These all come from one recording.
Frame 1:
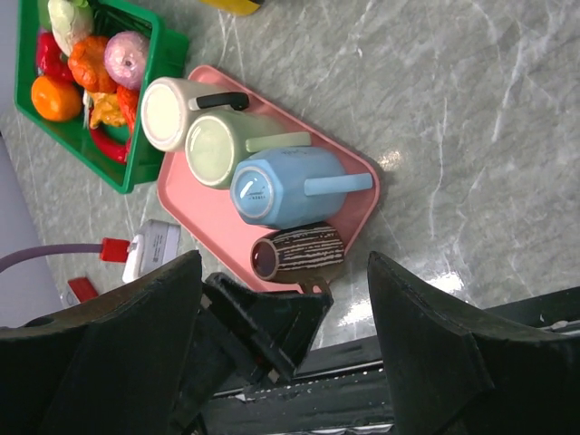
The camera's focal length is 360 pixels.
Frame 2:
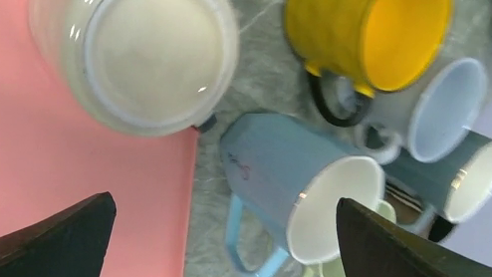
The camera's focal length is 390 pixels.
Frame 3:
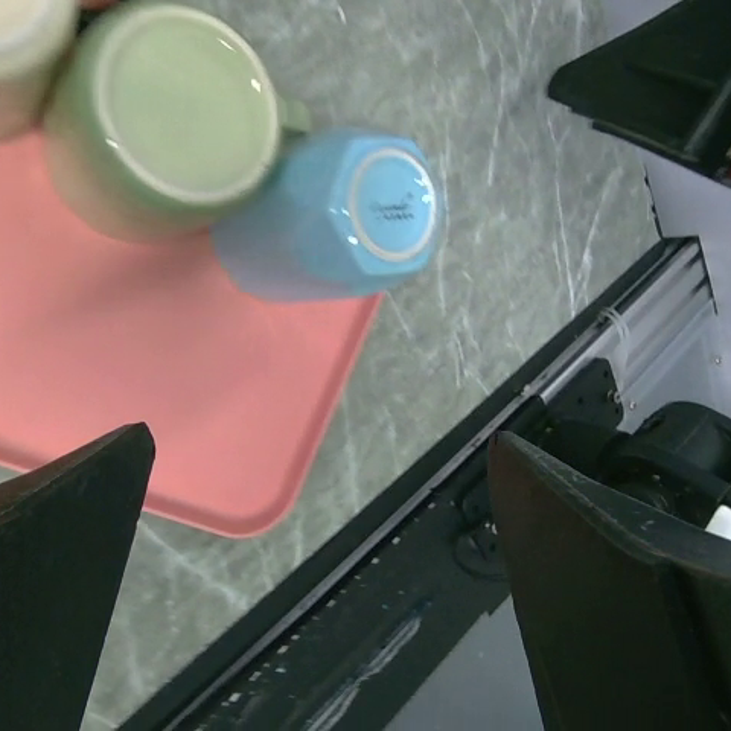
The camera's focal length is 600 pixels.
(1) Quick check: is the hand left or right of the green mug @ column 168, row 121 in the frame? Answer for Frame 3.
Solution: right
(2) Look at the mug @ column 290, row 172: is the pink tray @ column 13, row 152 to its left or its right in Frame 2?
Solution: left
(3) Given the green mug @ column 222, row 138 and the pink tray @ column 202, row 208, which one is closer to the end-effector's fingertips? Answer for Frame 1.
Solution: the green mug
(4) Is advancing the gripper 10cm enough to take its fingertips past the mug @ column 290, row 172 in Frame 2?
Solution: yes
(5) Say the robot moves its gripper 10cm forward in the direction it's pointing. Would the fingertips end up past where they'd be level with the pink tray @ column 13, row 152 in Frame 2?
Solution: yes
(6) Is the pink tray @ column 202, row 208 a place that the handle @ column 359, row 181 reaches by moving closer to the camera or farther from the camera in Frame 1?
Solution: farther
